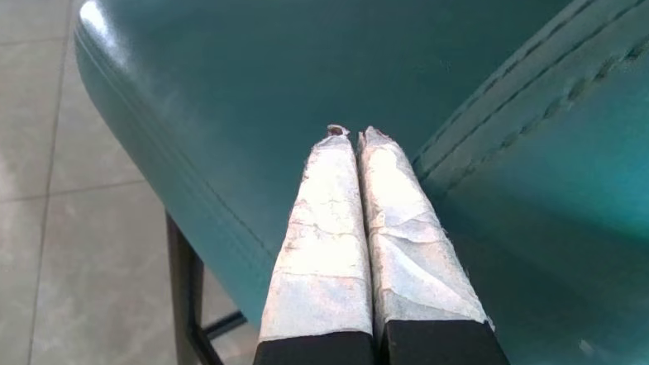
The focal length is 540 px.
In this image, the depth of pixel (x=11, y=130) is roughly 115.3 centimetres.
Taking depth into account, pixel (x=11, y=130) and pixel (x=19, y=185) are 18.4 centimetres apart.
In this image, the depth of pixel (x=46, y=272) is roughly 90.6 centimetres.
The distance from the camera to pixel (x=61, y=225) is 98.2 centimetres.
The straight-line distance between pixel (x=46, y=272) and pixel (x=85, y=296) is 9.0 centimetres.
